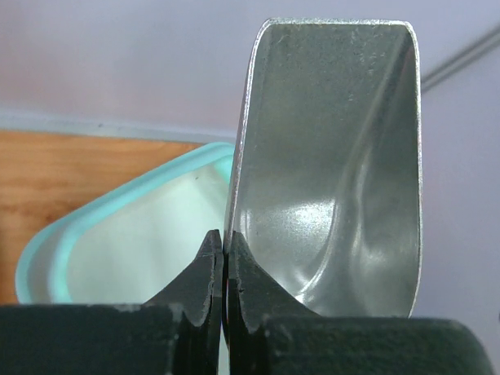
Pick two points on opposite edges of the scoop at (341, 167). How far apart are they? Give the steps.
Actual span ~ 6.7 cm
Opposite edges: (233, 165), (421, 169)
Apparent span = sqrt((421 - 233)**2 + (169 - 165)**2) = 188 px
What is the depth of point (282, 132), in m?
0.13
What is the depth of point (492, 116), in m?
0.69
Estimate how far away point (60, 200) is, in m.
0.58
